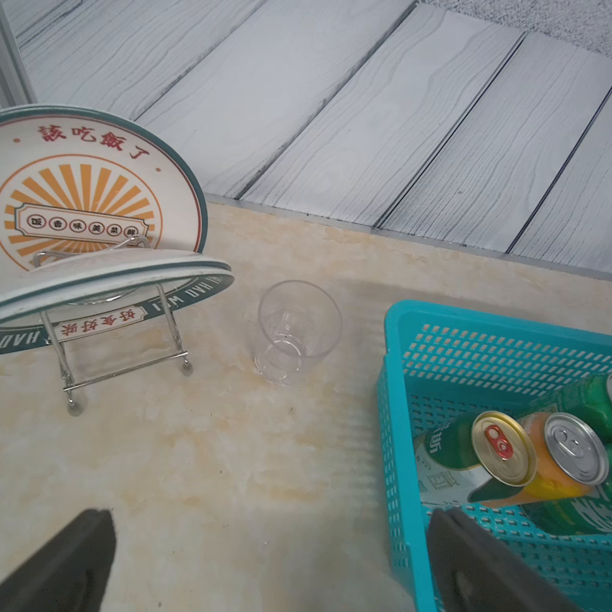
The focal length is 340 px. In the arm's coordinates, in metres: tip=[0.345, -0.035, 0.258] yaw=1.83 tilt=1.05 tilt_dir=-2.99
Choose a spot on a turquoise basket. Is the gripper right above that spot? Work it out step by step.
Turquoise basket: at (465, 360)
Going straight down, the gripper lands at: (208, 542)
Offset right in the image ≈ 0.262 m
Offset up in the image ≈ 0.159 m
Image right, in the arm's axes = (cos(yaw), sin(yaw)) = (cos(1.83), sin(1.83)) = (-0.256, 0.967)
Image up, in the arm's axes = (-sin(yaw), cos(yaw)) = (-0.967, -0.256)
Move = offset right * image right + offset up * image up = 0.262 * (-0.256, 0.967) + 0.159 * (-0.967, -0.256) = (-0.221, 0.213) m
Goal = tip + move = (0.345, -0.035) + (-0.221, 0.213) = (0.124, 0.178) m
Length of the move = sqrt((-0.221)^2 + 0.213^2) = 0.307 m
Lined up (within 0.02 m)? 0.307 >= 0.02, so no
